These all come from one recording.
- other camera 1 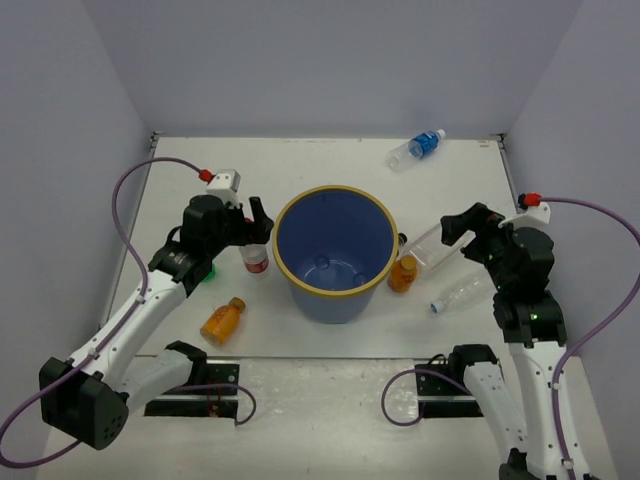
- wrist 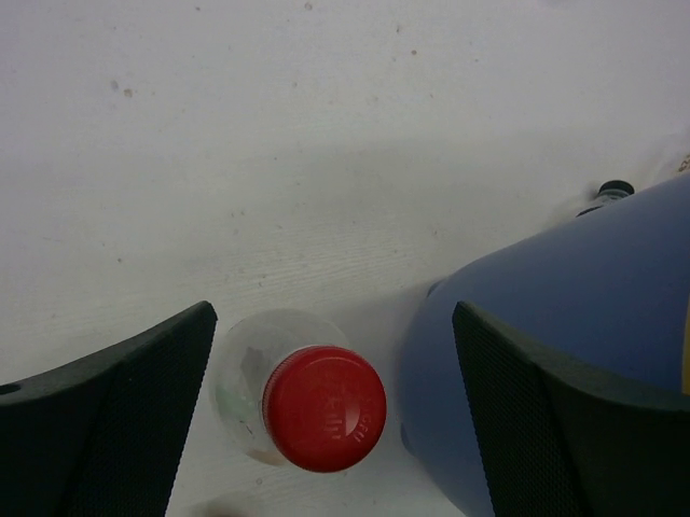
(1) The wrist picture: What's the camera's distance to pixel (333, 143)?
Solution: Roughly 0.369m.
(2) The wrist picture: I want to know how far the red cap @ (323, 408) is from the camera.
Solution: Maybe 0.104m.
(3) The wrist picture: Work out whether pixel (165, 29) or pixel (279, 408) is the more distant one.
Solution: Pixel (165, 29) is further away.
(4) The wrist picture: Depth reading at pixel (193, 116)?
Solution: It's roughly 0.337m from the lens.
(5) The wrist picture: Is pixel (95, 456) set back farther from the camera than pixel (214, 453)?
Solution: No.
